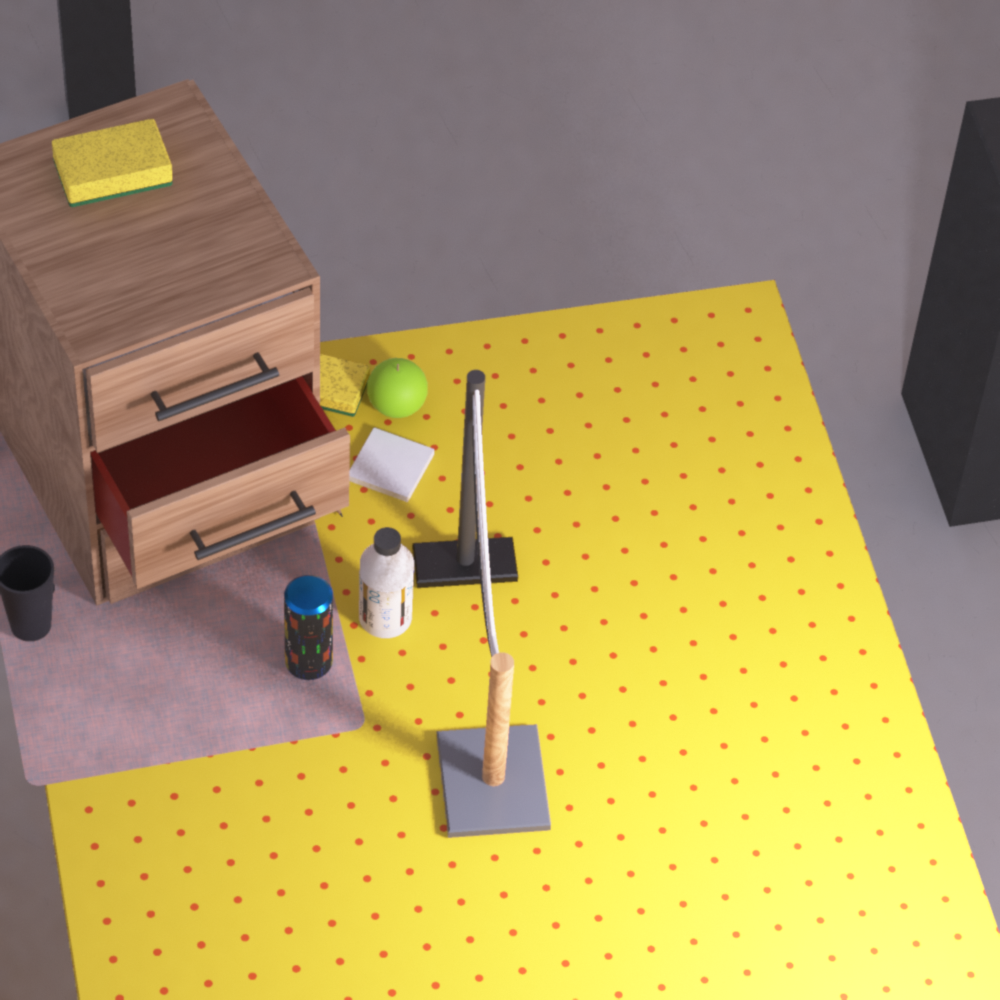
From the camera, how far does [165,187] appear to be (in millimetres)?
3527

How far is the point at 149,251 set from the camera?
11.393ft

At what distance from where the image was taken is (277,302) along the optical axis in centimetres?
345.2

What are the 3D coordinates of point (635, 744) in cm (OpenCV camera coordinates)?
(14.8, 26.8, 363.6)

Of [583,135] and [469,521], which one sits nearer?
[469,521]

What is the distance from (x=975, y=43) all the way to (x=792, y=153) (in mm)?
419

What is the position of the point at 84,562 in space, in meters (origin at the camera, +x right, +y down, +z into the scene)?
(-0.462, 0.069, 3.688)

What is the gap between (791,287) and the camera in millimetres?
5263

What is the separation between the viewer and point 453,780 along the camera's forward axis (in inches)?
140.95

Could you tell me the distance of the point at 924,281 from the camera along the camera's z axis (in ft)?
17.330

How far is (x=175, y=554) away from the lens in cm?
353.5

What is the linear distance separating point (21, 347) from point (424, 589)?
53.4cm

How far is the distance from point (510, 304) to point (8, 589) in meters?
1.761

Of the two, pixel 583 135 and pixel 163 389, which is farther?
pixel 583 135

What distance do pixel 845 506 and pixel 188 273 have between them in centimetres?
85.7

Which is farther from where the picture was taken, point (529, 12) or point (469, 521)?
point (529, 12)

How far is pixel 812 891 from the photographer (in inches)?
139.13
